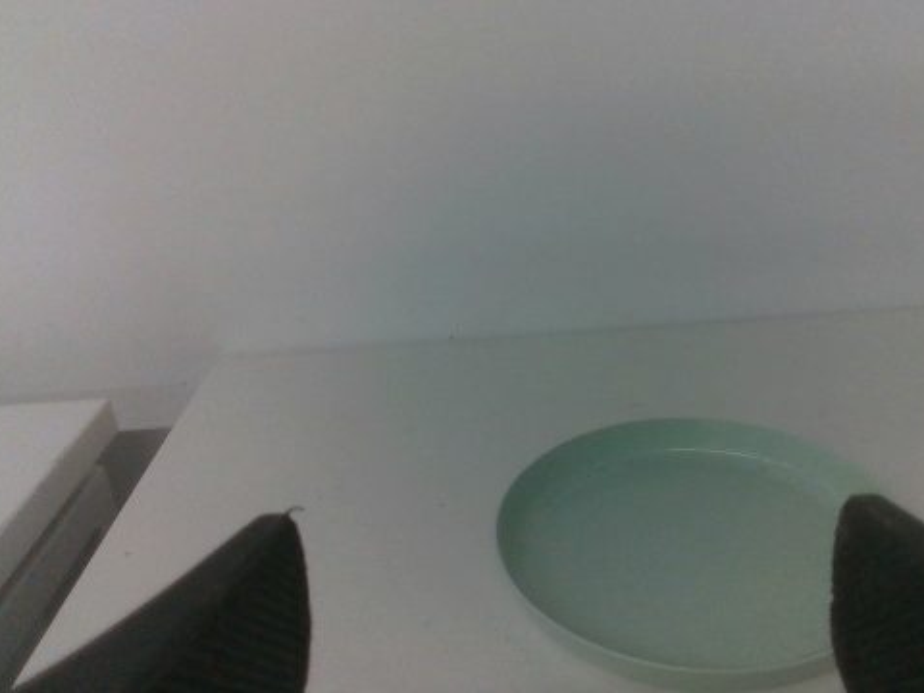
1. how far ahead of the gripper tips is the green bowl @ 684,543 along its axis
Around 25.4 cm.
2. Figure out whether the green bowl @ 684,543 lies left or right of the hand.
Right.
